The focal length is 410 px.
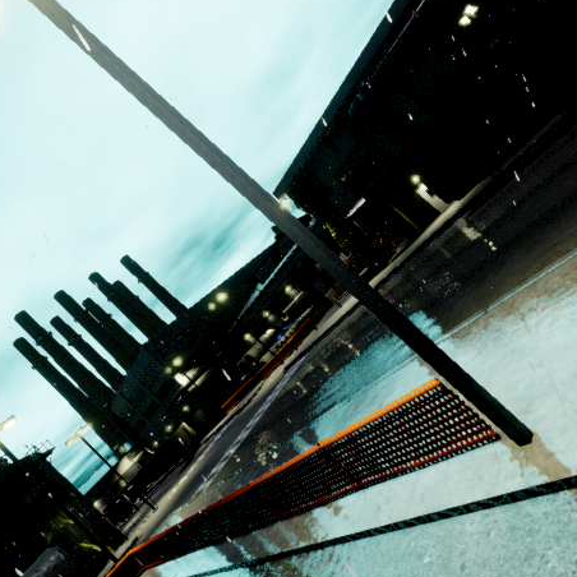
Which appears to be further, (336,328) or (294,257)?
(294,257)

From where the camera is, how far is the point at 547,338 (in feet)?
21.0

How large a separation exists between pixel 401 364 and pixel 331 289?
39013 millimetres

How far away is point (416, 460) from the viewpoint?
670 cm

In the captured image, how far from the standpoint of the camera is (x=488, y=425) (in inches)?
214

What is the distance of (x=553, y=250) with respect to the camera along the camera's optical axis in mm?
9517

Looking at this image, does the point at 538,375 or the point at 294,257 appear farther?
the point at 294,257

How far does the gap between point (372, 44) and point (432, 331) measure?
67.3 feet

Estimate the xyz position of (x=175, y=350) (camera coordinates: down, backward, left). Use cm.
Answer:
(898, -5795, 1645)

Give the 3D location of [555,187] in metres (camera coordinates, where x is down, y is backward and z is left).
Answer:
(-3.12, -13.13, -8.22)

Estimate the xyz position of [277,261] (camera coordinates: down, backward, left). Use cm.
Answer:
(-352, -5338, 159)

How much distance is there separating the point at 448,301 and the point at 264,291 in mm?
40713

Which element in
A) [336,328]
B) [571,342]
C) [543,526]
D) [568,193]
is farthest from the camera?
[336,328]

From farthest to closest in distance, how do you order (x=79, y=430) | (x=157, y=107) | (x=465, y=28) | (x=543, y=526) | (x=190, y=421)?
(x=190, y=421) → (x=79, y=430) → (x=465, y=28) → (x=157, y=107) → (x=543, y=526)

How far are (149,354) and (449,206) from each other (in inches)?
1690

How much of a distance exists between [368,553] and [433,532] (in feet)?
4.24

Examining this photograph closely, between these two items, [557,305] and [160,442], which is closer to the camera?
[557,305]

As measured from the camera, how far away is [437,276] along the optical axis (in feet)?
55.5

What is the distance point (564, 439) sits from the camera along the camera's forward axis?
4.59 meters

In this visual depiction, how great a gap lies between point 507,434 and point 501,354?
2.44m

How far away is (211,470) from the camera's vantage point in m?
27.4

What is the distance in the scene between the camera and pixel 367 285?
5127 millimetres

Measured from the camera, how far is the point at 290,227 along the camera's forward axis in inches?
201
